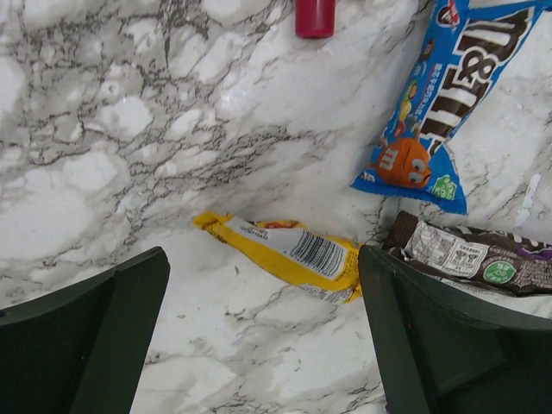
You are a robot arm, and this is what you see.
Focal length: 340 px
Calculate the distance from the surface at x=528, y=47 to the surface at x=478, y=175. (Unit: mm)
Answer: Somewhere around 75 mm.
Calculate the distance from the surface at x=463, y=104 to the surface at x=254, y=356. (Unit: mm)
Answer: Somewhere around 213 mm.
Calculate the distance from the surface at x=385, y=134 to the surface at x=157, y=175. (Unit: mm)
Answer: Somewhere around 139 mm.
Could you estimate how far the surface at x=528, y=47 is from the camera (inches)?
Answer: Roughly 7.4 in.
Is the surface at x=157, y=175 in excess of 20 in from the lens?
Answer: No
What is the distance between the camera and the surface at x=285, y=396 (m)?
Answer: I'd estimate 0.265 m.
